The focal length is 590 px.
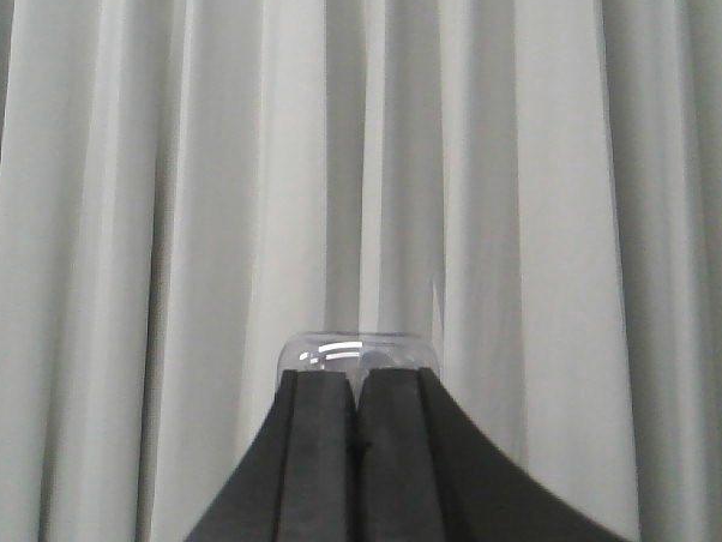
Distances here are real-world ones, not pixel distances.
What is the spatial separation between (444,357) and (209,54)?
544 millimetres

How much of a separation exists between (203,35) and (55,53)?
0.218 m

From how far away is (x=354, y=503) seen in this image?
7.6 cm

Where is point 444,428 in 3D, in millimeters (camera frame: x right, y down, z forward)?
(12, 23, 90)

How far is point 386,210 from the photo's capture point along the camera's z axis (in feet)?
2.720

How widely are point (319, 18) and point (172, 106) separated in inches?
9.74

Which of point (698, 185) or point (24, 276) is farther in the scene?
point (24, 276)

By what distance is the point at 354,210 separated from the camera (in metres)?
0.840

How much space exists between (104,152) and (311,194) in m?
0.298

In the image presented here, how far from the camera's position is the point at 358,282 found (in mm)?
829

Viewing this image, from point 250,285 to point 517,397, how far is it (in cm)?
40.0

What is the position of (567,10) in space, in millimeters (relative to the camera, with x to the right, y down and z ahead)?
(278, -351, 798)

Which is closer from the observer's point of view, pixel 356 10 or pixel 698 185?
pixel 698 185

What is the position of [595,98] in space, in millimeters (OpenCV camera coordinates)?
(308, -227, 783)

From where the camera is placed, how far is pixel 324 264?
0.819 metres

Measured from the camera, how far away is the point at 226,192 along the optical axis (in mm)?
852

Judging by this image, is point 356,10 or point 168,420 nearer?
point 168,420

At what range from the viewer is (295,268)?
0.809 m

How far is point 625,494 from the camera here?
772 mm

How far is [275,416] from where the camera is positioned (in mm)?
95
